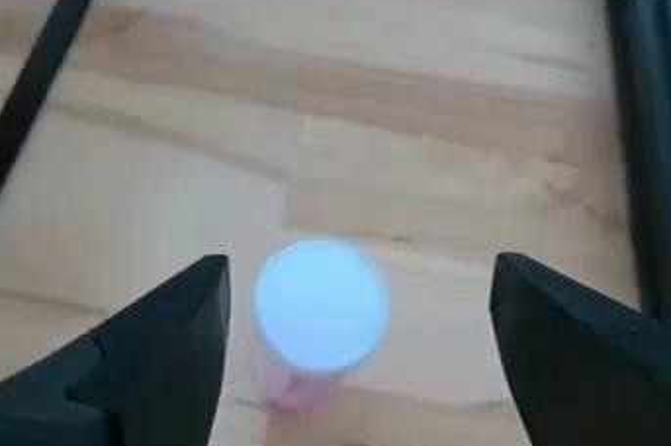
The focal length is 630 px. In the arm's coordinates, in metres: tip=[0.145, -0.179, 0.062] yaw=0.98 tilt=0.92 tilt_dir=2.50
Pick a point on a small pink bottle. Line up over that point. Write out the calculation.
Small pink bottle: pixel (317, 304)
Going straight down, the gripper lands at: (352, 317)
Offset right in the picture ≈ -0.007 m
Offset up in the picture ≈ 0.002 m
Picture right, in the arm's axes = (cos(yaw), sin(yaw)) = (cos(0.98), sin(0.98)) = (0.557, 0.830)
Picture up, in the arm's axes = (-sin(yaw), cos(yaw)) = (-0.830, 0.557)
Move = offset right × picture right + offset up × picture up = -0.007 × (0.557, 0.830) + 0.002 × (-0.830, 0.557) = (-0.006, -0.005) m
Target = tip + move = (0.145, -0.179) + (-0.006, -0.005) = (0.139, -0.184) m
Distance to move = √((-0.006)² + (-0.005)²) = 0.008 m
Lined up before the move (within 0.02 m)? 0.008 < 0.02, so yes
